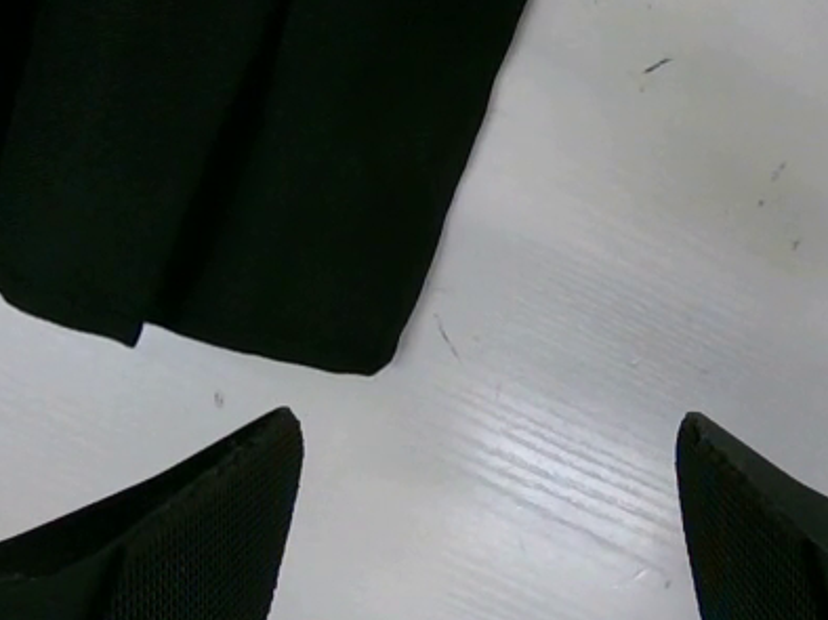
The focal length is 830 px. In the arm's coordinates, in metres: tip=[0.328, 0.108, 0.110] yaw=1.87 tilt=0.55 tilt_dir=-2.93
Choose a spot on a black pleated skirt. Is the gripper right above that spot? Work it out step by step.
Black pleated skirt: at (190, 59)
Spot straight below the gripper: (484, 280)
Offset right in the image ≈ -0.068 m
Offset up in the image ≈ 0.063 m
Image right, in the arm's axes = (cos(yaw), sin(yaw)) = (cos(1.87), sin(1.87)) = (-0.295, 0.956)
Image up, in the arm's axes = (-sin(yaw), cos(yaw)) = (-0.956, -0.295)
Move = offset right × image right + offset up × image up = -0.068 × (-0.295, 0.956) + 0.063 × (-0.956, -0.295) = (-0.040, -0.084) m
New position = tip + move = (0.328, 0.108) + (-0.040, -0.084) = (0.288, 0.024) m
Distance to move = √((-0.040)² + (-0.084)²) = 0.093 m
Lined up (within 0.02 m)? 0.093 ≥ 0.02, so no
